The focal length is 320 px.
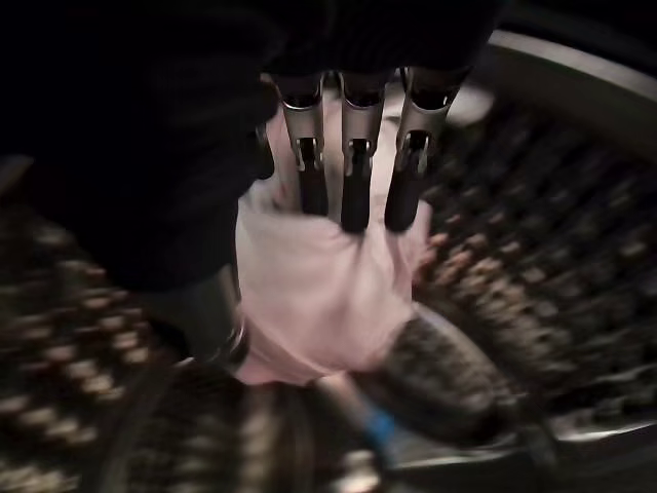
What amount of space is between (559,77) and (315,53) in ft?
0.550

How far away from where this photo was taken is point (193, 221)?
6.2cm

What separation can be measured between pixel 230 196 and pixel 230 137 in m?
0.012

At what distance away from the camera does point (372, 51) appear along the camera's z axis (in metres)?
0.064

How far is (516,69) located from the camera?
17.1 centimetres

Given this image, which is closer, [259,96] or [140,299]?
[259,96]

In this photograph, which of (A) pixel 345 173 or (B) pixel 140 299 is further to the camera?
(A) pixel 345 173

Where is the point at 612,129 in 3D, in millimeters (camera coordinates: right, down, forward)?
(152, -67, 163)

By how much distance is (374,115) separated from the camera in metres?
0.121

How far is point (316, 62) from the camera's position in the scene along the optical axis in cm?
6.6

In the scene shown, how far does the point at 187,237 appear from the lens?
6.4cm

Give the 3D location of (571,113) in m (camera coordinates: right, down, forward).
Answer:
(0.135, -0.078, 0.170)

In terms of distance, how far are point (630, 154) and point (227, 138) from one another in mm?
211

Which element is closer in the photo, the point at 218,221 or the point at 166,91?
the point at 166,91

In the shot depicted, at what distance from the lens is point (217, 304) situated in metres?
0.082

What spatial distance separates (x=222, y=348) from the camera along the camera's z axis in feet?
0.312

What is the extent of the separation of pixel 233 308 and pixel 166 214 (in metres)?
0.037

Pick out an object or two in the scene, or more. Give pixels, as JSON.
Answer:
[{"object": "white garment", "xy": [309, 278]}]
